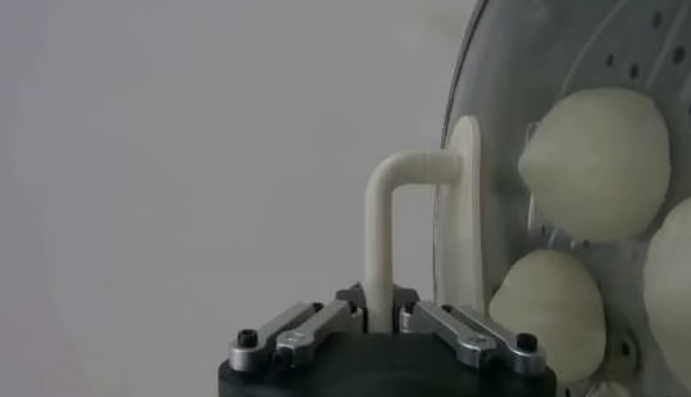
Prompt: Please report the distance between the lens and pixel column 21, row 135.
Response: It's about 53.1 centimetres away.

Prompt: I'd like to know the distance between pixel column 172, row 123 and pixel column 236, row 235.
Response: ~16.7 centimetres

Prompt: So how far is pixel column 48, row 5 from pixel column 331, row 52?
Response: Around 38.0 centimetres, point to point.

Prompt: Depth to pixel column 172, row 123, please.
Response: Roughly 54.3 centimetres.

Prompt: How far back from the lens is pixel column 262, row 7?
Response: That's 57.5 centimetres.

Prompt: Estimate the distance from the camera to pixel column 236, row 235.
Response: Somewhere near 52.0 centimetres.

Prompt: Tell me by how much pixel column 48, row 5 is farther from the camera than pixel column 613, row 70.
Response: Close to 33.7 centimetres.

Prompt: Please report the distance between the lens and pixel column 331, row 52.
Response: Pixel column 331, row 52 sits about 56.4 centimetres away.

